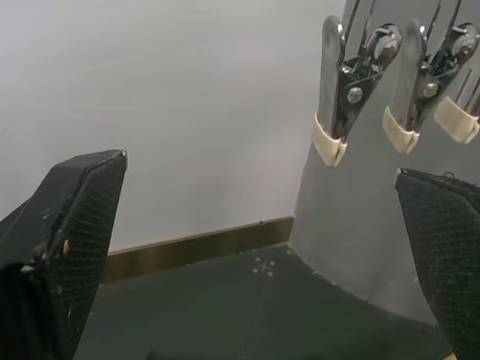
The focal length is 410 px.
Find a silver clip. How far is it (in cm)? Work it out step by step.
Location: (349, 81)
Edges: (323, 29), (388, 65)
Size in the image = sqrt((388 - 323)**2 + (65 - 29)**2) = 74 px
Actual size ~ 3.4 cm
Depth = focal length * actual size / size in the image = 410 * 3.4 / 74 = 18.8 cm
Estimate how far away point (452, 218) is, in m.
0.082
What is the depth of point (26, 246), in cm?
6.3
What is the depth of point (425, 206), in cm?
9.4
